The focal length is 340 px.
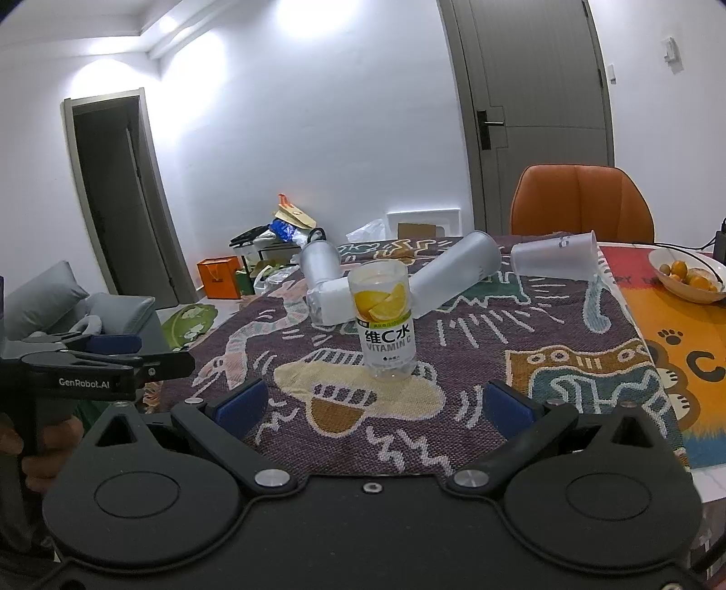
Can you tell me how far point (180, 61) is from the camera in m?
1.880

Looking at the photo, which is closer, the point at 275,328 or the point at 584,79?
the point at 275,328

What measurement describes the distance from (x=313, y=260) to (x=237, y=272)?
6.694 feet

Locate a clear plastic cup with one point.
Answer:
(553, 260)

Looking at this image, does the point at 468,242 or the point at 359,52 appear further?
the point at 359,52

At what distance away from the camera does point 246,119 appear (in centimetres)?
199.2

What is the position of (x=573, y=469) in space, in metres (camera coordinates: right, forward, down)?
(0.040, 0.053, 0.034)

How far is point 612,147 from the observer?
4.436 feet

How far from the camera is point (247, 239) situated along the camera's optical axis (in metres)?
2.178

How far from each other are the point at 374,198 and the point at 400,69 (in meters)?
0.809

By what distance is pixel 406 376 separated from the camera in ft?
1.207

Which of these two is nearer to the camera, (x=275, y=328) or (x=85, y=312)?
(x=275, y=328)

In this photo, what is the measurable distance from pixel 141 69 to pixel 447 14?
2403 millimetres

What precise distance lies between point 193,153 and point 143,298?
1.444 metres

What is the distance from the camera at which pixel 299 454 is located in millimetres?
294

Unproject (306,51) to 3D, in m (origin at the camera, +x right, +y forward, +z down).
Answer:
(-0.409, 1.659, -1.550)

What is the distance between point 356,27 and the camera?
150.8 centimetres

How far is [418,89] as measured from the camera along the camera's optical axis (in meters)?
1.605
